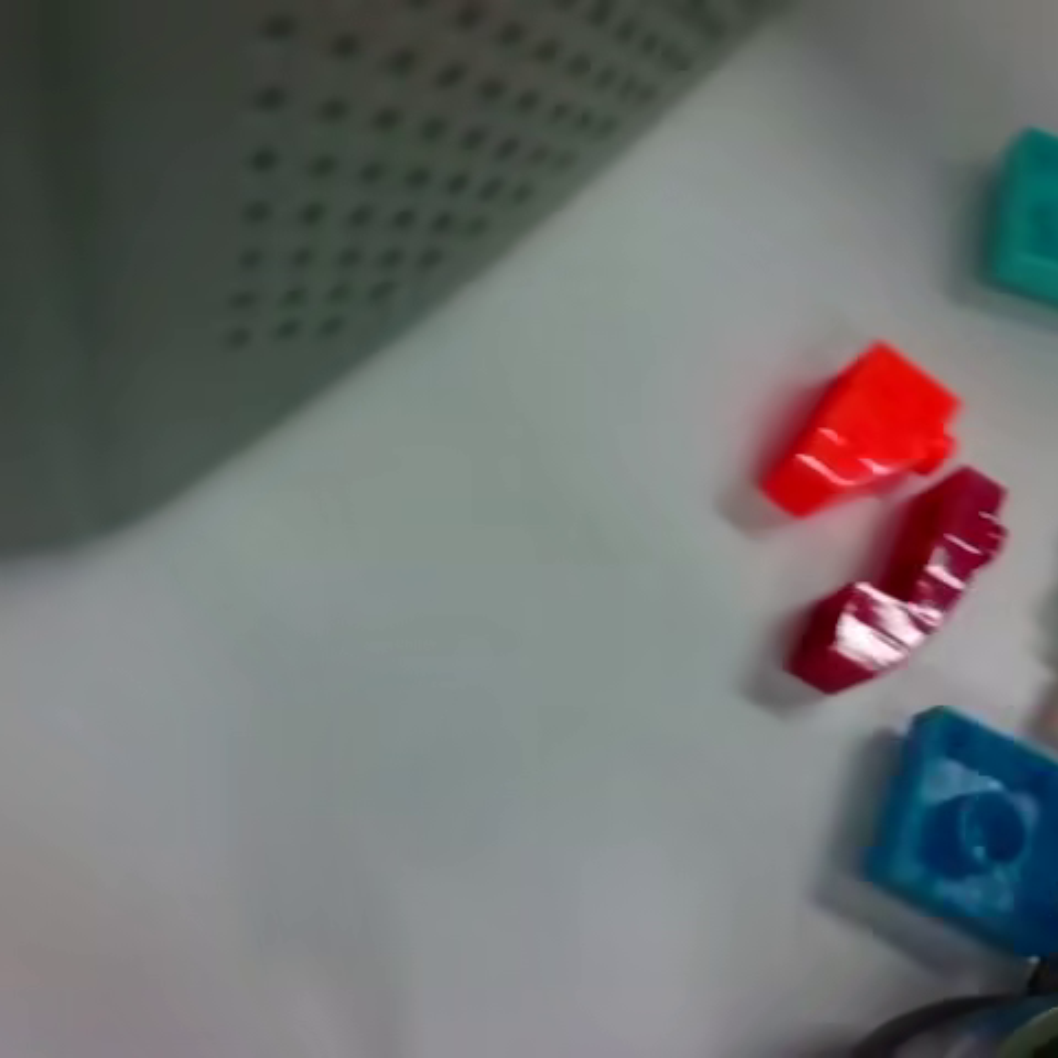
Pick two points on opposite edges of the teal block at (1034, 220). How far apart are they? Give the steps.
Real span ≈ 3.5 cm
Opposite edges: (1034, 131), (1034, 298)
Span in the image = 298 − 131 = 167 px
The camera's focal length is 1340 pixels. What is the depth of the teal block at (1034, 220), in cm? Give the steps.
Depth = focal length × real span ÷ span in the image = 1340 × 3.5 ÷ 167 = 28.1 cm
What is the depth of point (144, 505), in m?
0.219
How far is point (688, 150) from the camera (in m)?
0.271
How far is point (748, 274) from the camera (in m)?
0.265
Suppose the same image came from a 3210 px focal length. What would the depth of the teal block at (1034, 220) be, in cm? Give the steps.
Depth = focal length × real span ÷ span in the image = 3210 × 3.5 ÷ 167 = 67.3 cm
